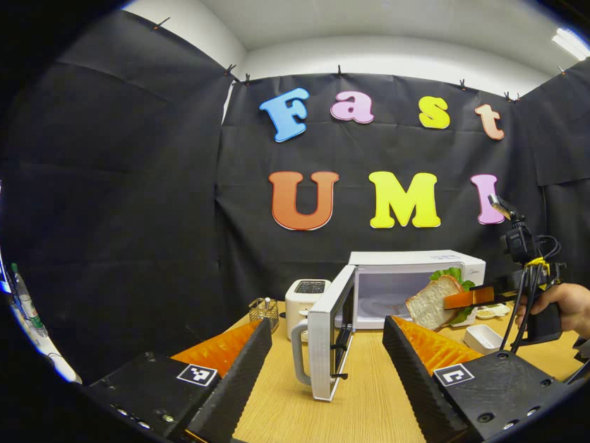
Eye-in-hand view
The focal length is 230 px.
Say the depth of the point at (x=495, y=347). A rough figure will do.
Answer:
29 centimeters
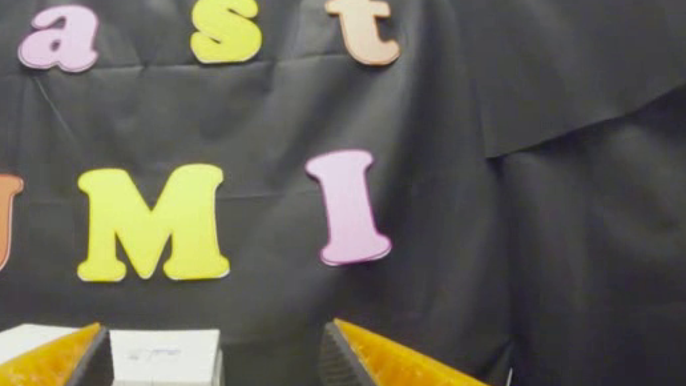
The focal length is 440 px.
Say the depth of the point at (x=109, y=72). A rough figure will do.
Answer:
95 centimeters
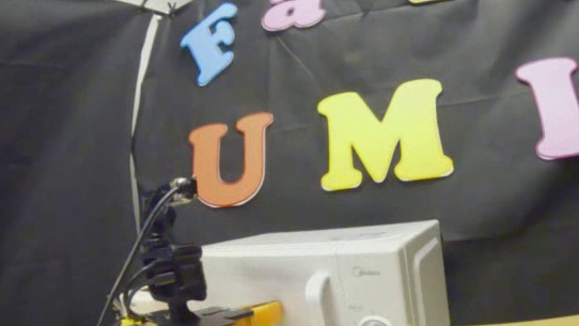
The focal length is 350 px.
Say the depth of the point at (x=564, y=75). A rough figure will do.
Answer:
62 centimeters
